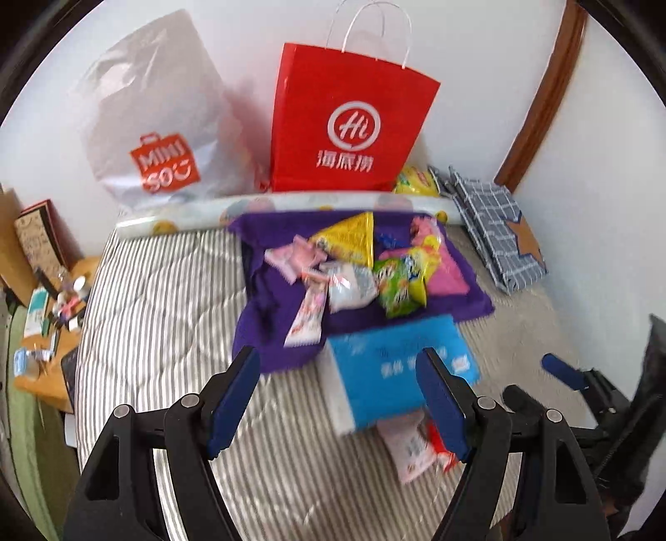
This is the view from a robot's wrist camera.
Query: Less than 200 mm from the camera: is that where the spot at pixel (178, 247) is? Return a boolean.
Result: False
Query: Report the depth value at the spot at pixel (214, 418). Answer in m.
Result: Its depth is about 0.065 m.
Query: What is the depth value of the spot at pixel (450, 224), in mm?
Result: Depth: 508 mm.
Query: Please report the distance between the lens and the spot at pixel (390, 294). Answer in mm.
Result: 301 mm from the camera.
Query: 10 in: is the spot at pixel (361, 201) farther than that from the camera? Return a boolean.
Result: True
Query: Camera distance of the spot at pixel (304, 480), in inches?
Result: Close to 7.4 in.
